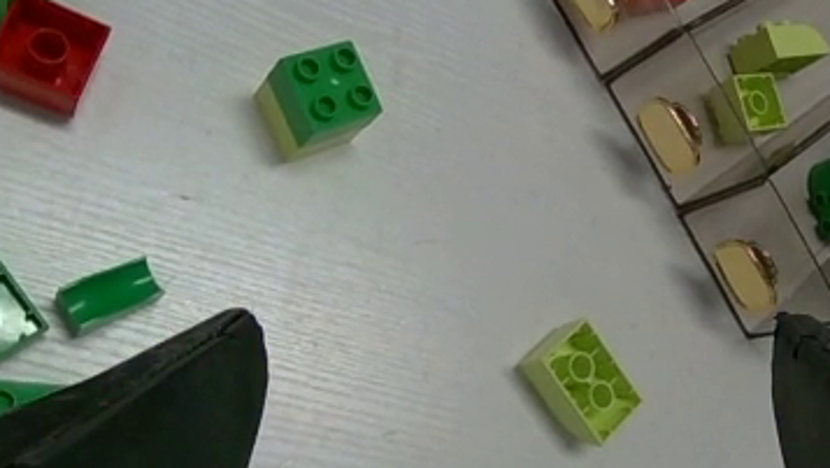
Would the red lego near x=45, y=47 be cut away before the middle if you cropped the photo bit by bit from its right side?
no

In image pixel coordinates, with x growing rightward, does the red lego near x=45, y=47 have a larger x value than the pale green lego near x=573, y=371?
no

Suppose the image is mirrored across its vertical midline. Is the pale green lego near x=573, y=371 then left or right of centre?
left

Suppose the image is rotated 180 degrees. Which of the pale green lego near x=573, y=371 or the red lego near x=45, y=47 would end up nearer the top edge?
the pale green lego

